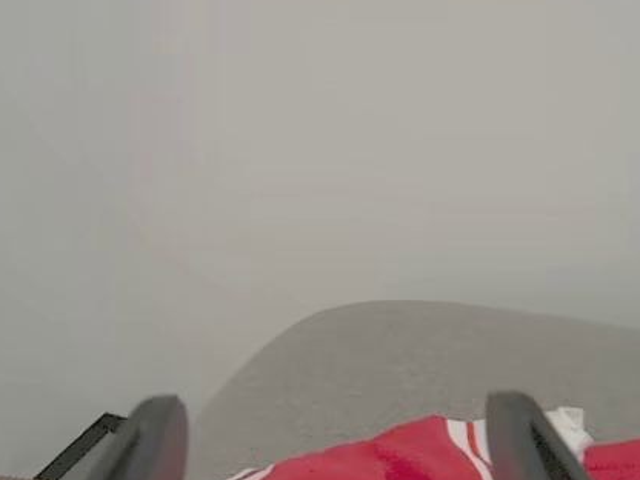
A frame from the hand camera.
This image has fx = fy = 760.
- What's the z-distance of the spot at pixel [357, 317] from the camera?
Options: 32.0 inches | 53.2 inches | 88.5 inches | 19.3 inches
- 19.3 inches
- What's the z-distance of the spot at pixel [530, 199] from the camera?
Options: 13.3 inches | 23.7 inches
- 23.7 inches
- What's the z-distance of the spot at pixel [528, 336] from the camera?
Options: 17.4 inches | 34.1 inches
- 17.4 inches
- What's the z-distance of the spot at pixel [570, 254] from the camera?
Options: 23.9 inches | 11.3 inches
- 23.9 inches
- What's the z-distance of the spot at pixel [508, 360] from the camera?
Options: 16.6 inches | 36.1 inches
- 16.6 inches
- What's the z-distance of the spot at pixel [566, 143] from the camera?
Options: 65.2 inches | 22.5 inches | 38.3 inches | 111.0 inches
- 22.5 inches
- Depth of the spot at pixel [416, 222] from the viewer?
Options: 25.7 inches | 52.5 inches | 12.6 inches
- 25.7 inches
